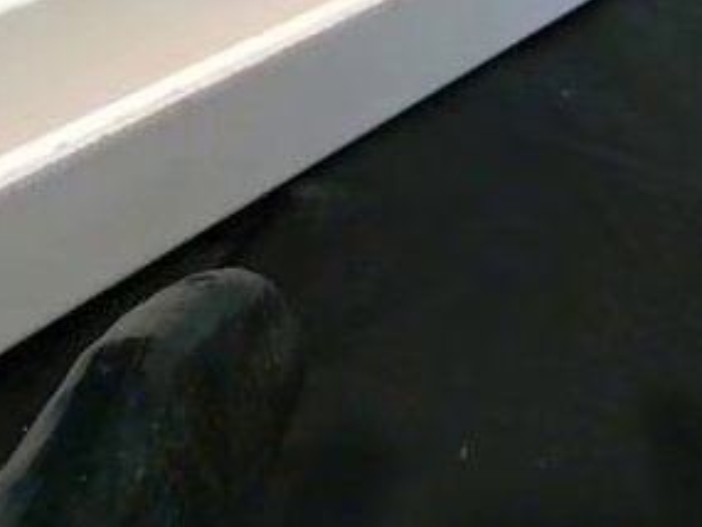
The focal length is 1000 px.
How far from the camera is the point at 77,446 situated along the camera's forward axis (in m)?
0.07

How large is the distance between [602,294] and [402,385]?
46mm

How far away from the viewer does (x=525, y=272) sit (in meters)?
0.19

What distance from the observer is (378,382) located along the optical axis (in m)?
0.17

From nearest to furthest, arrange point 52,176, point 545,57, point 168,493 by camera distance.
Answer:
1. point 168,493
2. point 52,176
3. point 545,57

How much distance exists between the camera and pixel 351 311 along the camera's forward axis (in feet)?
0.60

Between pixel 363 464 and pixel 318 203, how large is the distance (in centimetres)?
6.1

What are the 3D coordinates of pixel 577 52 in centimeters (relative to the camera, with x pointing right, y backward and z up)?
(5.8, -25.1, 5.4)

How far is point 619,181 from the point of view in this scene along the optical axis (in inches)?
8.48

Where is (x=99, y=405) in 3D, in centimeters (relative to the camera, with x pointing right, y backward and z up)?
(-1.8, -7.5, -1.0)

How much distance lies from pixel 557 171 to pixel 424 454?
81 millimetres

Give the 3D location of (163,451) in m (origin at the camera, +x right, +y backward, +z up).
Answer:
(-0.013, -0.074, -0.013)

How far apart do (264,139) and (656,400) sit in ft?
0.28

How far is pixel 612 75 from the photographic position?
9.62 inches

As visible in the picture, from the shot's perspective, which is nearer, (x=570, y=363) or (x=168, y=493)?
(x=168, y=493)

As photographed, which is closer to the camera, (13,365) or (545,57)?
(13,365)

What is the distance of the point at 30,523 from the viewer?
2.62 inches

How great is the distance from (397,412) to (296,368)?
71 mm

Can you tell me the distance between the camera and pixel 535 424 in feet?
0.56

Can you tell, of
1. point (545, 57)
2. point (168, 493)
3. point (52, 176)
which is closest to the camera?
point (168, 493)

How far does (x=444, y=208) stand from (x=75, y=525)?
0.15 m

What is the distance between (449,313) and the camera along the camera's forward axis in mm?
185
